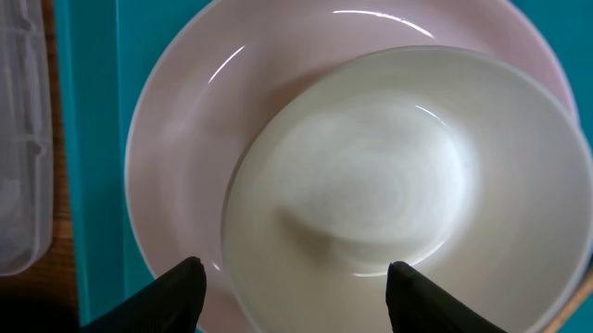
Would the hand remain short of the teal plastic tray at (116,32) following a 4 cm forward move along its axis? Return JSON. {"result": true}
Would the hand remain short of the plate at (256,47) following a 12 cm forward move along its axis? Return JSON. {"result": false}
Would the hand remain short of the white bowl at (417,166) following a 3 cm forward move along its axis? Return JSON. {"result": true}
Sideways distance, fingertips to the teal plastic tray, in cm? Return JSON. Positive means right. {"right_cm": -7.8}
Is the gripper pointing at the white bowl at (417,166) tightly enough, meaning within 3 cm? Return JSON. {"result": false}
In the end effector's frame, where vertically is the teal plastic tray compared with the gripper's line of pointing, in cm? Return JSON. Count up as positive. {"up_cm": 6.8}
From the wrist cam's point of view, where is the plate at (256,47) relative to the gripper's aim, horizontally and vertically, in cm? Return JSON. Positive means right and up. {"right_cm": -1.6, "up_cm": 6.2}
